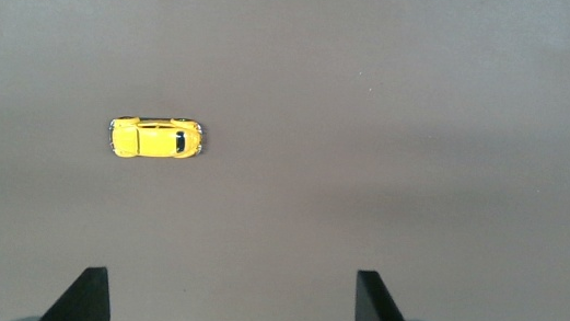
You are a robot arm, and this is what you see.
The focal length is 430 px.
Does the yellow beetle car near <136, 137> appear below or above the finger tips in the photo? Above
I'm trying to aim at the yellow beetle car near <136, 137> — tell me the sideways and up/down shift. 5.3 inches to the left, 0.3 inches up
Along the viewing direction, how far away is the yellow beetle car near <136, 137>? About 19.5 inches
